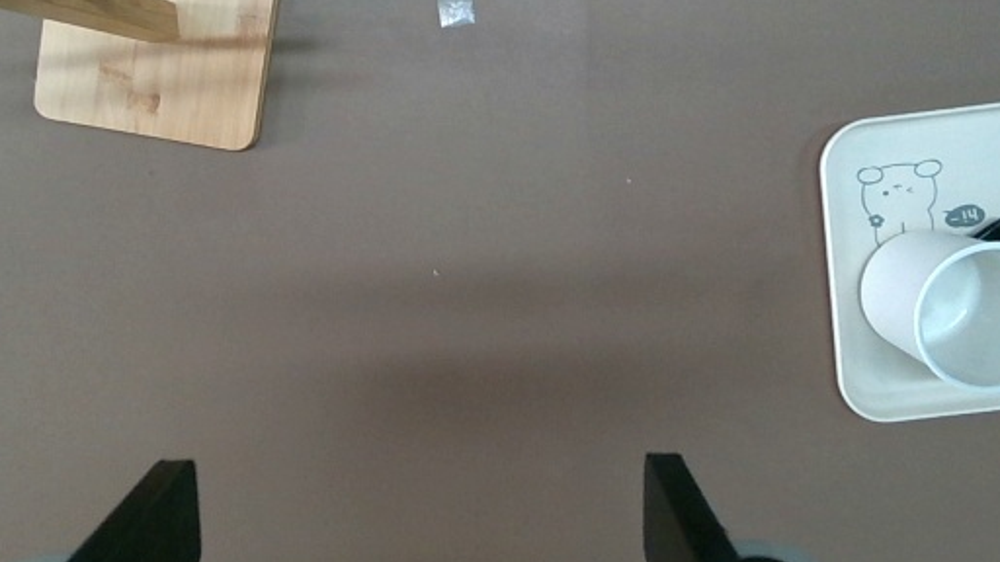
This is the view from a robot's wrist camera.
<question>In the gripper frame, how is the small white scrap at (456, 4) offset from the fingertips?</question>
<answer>0.2 cm to the left; 15.8 cm up; 38.3 cm forward</answer>
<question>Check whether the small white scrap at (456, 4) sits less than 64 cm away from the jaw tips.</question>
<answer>yes</answer>
